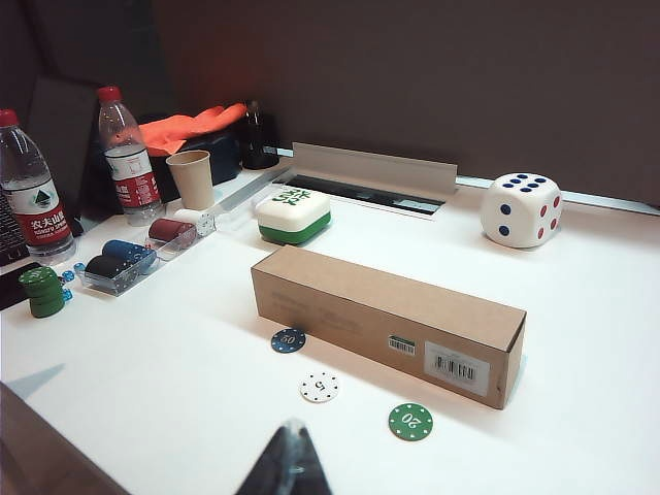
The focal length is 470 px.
Prompt: Depth check: which is nearer the camera, the spot at (528,266) or the spot at (215,118)?
Options: the spot at (528,266) | the spot at (215,118)
Response: the spot at (528,266)

Prompt: Which is nearer to the camera, would you say: the spot at (130,309) or the spot at (253,69)?
Options: the spot at (130,309) | the spot at (253,69)
Response: the spot at (130,309)

Prompt: Where along the depth axis is the spot at (173,296), counting from the camera?
Options: 17.0 in | 24.3 in
Response: 24.3 in

Prompt: The spot at (33,46) closer than 44 in to the lens?
Options: Yes | No
Response: No

Prompt: In three-dimensional space, how far apart are the spot at (33,46) and the spot at (573,294)?
Options: 77.7 in | 50.0 in | 32.2 in | 120.6 in
Response: 120.6 in

